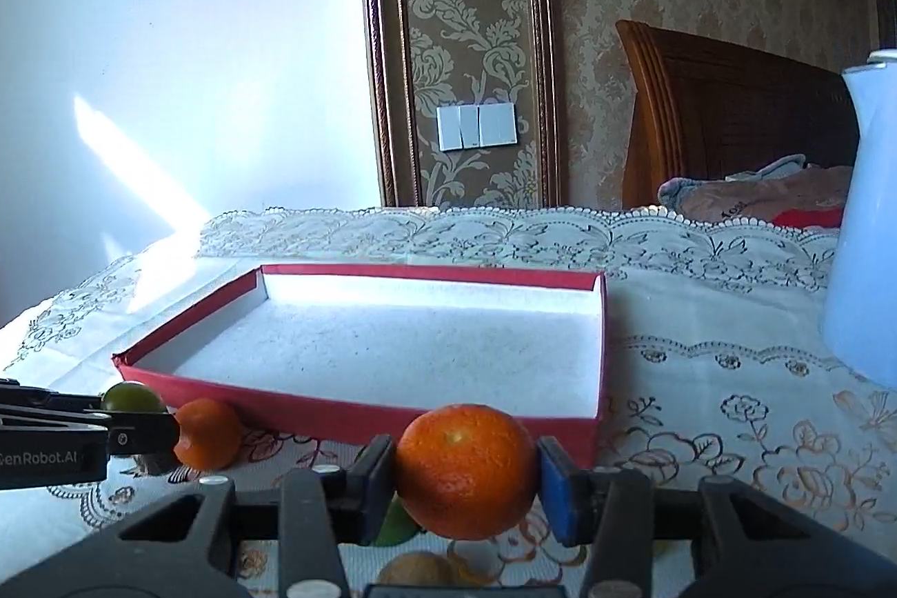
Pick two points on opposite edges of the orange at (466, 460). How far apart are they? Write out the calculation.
True size ≈ 3.6 cm
Edges: (466, 404), (466, 540)
Size in the image = 540 − 404 = 136 px
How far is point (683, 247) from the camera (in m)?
0.531
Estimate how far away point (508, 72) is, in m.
0.986
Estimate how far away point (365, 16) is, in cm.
82.2
